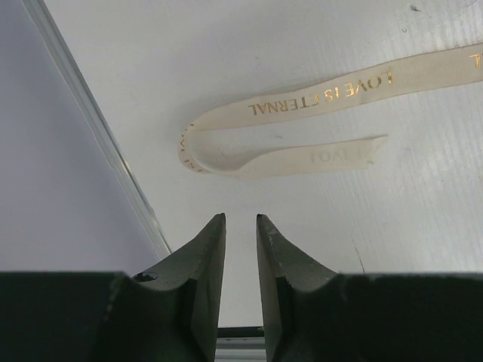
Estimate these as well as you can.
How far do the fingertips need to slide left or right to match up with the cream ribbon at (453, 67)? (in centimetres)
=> 14.1cm to the right.
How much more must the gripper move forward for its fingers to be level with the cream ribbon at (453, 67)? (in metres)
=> 0.103m.
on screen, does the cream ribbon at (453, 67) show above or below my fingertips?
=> Above.
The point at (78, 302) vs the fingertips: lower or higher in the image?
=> Lower.
